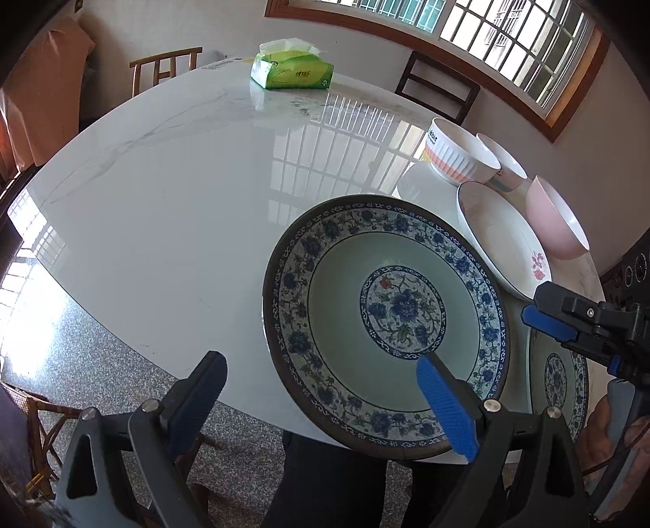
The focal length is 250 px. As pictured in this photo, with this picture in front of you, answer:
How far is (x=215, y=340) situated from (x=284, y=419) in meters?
0.062

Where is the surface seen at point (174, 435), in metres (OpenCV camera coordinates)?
(-0.046, 0.048, 0.057)

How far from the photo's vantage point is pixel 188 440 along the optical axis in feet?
0.210

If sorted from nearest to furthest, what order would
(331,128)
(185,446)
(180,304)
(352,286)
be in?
(185,446), (180,304), (352,286), (331,128)

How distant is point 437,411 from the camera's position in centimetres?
8.3

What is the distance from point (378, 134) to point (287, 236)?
0.872 feet

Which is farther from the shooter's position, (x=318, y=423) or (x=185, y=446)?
(x=318, y=423)

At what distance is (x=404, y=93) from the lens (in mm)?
839

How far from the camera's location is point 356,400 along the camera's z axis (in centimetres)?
13.0

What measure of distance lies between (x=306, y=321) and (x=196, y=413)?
0.085 metres

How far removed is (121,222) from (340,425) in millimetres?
223

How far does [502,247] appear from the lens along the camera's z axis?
0.254m

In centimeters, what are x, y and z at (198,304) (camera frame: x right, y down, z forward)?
(-7.9, 1.5, 14.6)

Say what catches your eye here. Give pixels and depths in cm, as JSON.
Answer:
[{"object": "large blue-patterned plate", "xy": [386, 321], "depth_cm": 16.3}, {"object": "pale marble-look table", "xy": [163, 211], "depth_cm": 17.3}, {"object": "green tissue pack", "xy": [291, 71], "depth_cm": 31.3}]

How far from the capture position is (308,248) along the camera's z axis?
16.5 cm

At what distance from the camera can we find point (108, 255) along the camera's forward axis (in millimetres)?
143

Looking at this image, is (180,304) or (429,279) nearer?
(180,304)

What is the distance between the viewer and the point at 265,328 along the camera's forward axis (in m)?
0.124
